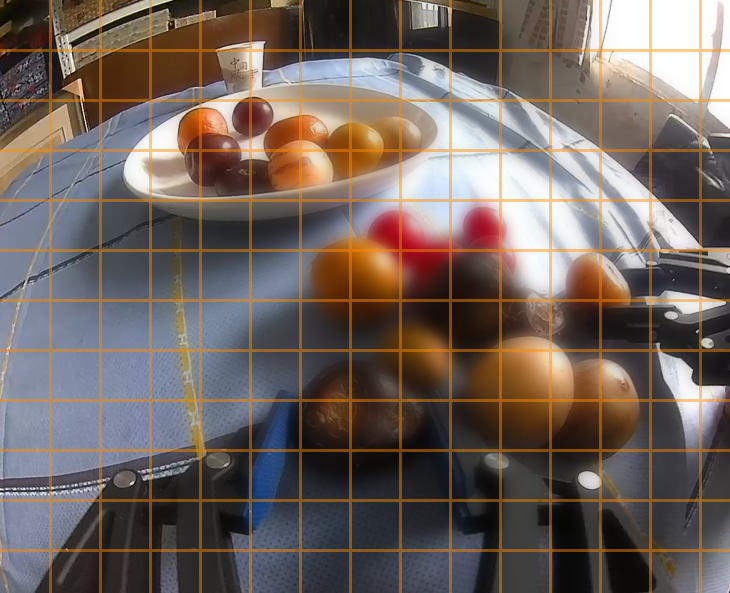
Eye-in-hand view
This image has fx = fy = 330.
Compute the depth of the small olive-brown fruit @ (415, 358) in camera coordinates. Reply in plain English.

The z-distance from the camera to the small olive-brown fruit @ (415, 358) is 117 millimeters.

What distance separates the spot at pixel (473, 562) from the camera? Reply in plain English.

The distance between the lens and the spot at pixel (473, 562) is 82 millimeters.

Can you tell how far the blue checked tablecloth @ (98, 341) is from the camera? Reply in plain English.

In this image, the depth of the blue checked tablecloth @ (98, 341) is roughly 131 millimeters.

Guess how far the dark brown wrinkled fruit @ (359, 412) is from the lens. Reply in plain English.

The dark brown wrinkled fruit @ (359, 412) sits 100 millimeters from the camera.

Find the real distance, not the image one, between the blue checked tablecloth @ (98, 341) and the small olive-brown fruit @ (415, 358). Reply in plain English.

distance from the blue checked tablecloth @ (98, 341) to the small olive-brown fruit @ (415, 358) is roughly 164 millimeters

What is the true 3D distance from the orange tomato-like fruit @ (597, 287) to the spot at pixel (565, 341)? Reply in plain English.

The orange tomato-like fruit @ (597, 287) and the spot at pixel (565, 341) sit about 35 millimeters from each other.

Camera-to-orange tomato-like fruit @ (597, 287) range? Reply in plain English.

Relative to the camera, the orange tomato-like fruit @ (597, 287) sits at a depth of 136 millimeters.

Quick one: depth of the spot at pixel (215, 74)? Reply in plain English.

The spot at pixel (215, 74) lies at roughly 902 millimeters from the camera.

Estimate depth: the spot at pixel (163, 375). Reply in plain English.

The z-distance from the camera to the spot at pixel (163, 375) is 125 millimeters.

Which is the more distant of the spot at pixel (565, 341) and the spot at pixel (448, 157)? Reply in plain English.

Of the pair the spot at pixel (565, 341) and the spot at pixel (448, 157), the one farther out is the spot at pixel (448, 157).

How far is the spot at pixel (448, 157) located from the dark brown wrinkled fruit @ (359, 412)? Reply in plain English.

The straight-line distance between the spot at pixel (448, 157) and the dark brown wrinkled fruit @ (359, 412) is 249 millimeters.

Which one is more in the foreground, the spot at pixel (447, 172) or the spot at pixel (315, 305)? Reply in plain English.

Of the spot at pixel (447, 172) and the spot at pixel (315, 305), the lower depth value goes to the spot at pixel (315, 305).

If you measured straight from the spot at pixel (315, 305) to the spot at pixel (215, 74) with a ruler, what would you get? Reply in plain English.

As the crow flies, the spot at pixel (315, 305) to the spot at pixel (215, 74) is 1238 millimeters.

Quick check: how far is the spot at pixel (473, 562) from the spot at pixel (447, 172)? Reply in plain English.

A string stretched from the spot at pixel (473, 562) to the spot at pixel (447, 172) would measure 260 millimeters.

